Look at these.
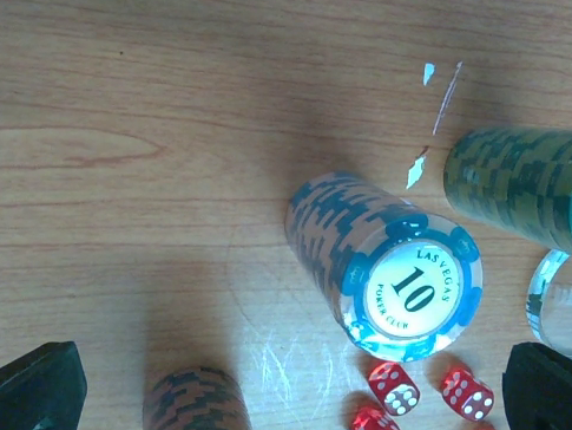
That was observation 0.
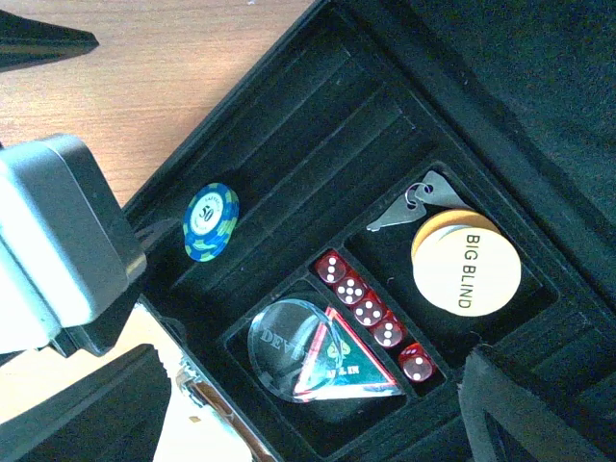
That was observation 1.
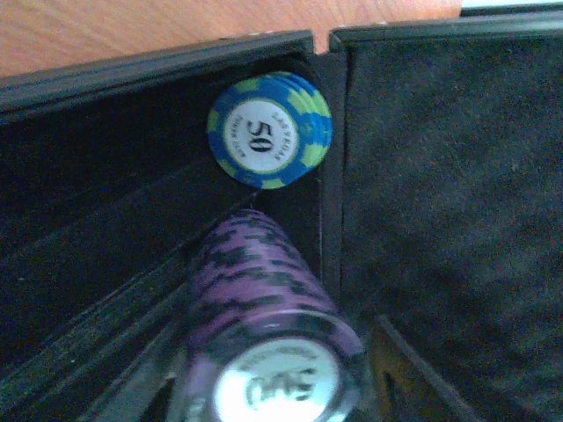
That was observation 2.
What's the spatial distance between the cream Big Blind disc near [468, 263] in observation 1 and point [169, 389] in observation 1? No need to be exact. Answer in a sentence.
A straight line from the cream Big Blind disc near [468, 263] in observation 1 to point [169, 389] in observation 1 would be 16 centimetres long.
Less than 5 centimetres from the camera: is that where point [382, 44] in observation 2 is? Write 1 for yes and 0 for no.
0
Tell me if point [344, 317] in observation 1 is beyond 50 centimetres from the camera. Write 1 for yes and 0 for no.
0
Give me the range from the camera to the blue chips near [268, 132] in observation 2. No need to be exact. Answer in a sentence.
The blue chips near [268, 132] in observation 2 appears at a camera distance of 12 centimetres.
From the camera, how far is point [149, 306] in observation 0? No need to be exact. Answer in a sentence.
From the lens, point [149, 306] in observation 0 is about 17 centimetres away.
